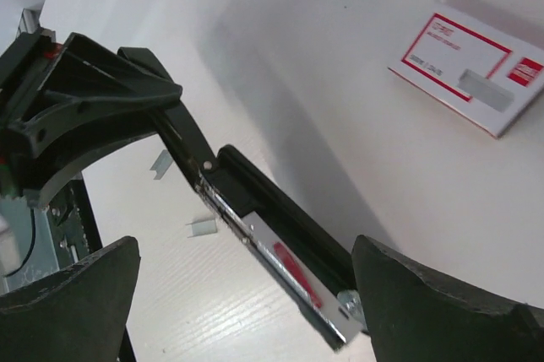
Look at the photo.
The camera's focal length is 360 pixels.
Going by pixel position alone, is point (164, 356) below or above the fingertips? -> below
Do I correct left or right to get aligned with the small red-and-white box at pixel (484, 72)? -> right
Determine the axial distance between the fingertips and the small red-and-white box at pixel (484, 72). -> ~0.074 m
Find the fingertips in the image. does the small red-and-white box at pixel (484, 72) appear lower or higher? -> higher
